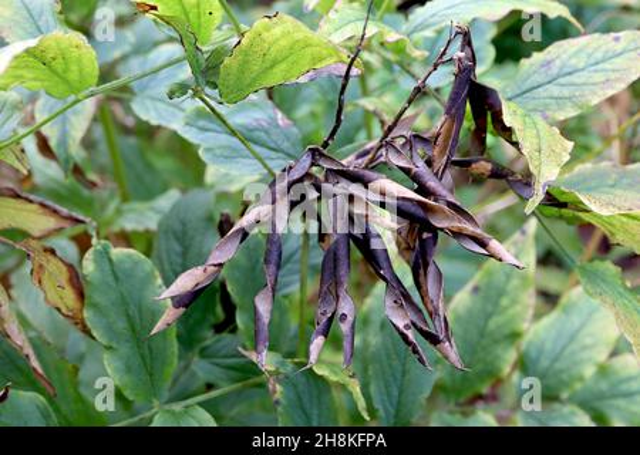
Operator: Wider than 2 inches? I mean the green leaf @ x=492, y=319. Yes or no?
Robot: No.
Operator: how long is the small green leaflet @ x=128, y=320
Answer in a sentence.
Robot: I'd put the small green leaflet @ x=128, y=320 at 2.0 inches.
Operator: If you measured the green leaf @ x=492, y=319 with a tape, what would you get along its longest side? Answer in a sentence.
Robot: I'd put the green leaf @ x=492, y=319 at 2.6 inches.
Operator: how far is the green leaf @ x=492, y=319 from the small green leaflet @ x=128, y=320 in real life
Answer in a sentence.
Robot: They're about 5.0 inches apart.
Operator: How wide is the small green leaflet @ x=128, y=320, for grasping purposes? Tell me briefly.
Robot: Just about 1.0 inches.
